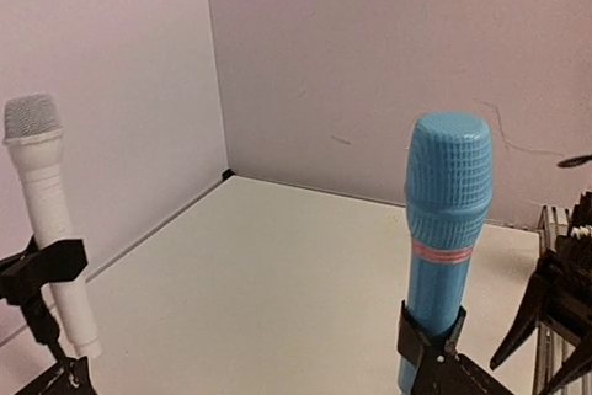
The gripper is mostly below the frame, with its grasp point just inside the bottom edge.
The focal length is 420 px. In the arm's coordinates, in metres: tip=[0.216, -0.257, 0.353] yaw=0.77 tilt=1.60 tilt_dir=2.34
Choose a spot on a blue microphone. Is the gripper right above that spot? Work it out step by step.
Blue microphone: at (442, 240)
Where the gripper would land: below the picture
Offset right in the picture ≈ 0.084 m
Offset up in the picture ≈ 0.097 m
Picture right, in the arm's axes = (cos(yaw), sin(yaw)) = (cos(0.77), sin(0.77)) = (0.718, 0.696)
Picture up, in the arm's axes = (-sin(yaw), cos(yaw)) = (-0.696, 0.718)
Move = offset right × picture right + offset up × picture up = 0.084 × (0.718, 0.696) + 0.097 × (-0.696, 0.718) = (-0.007, 0.128) m
Target = tip + move = (0.216, -0.257) + (-0.007, 0.128) = (0.209, -0.129) m
Distance to move = √((-0.007)² + 0.128²) = 0.128 m
Lined up (within 0.02 m)? 0.128 ≥ 0.02, so no
